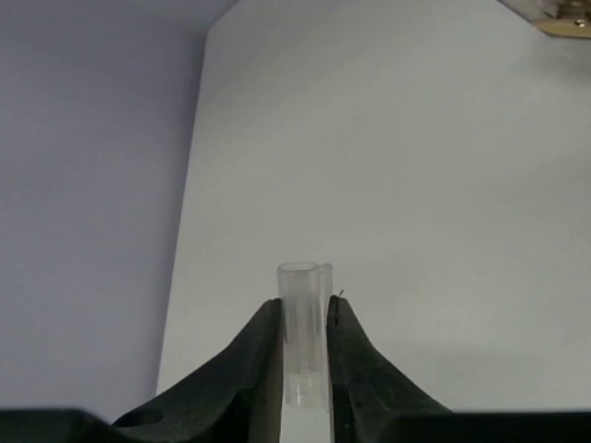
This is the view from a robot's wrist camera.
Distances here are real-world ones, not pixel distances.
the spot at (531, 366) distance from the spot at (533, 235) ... 2.9 inches
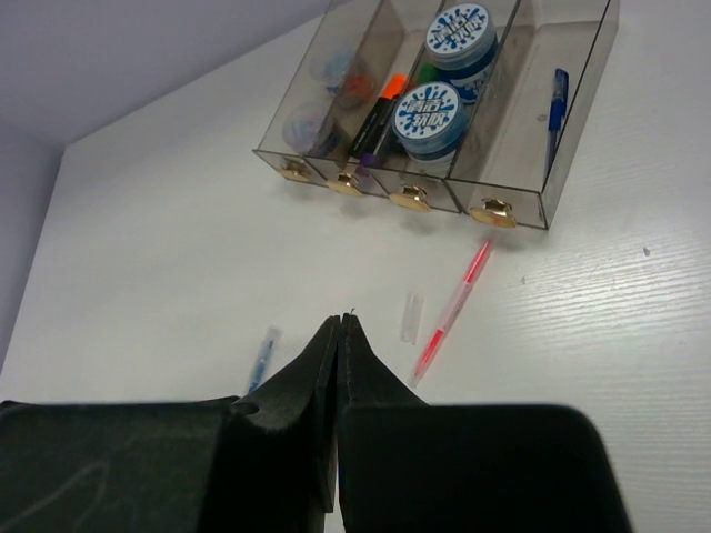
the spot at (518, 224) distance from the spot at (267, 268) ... 10.9 inches
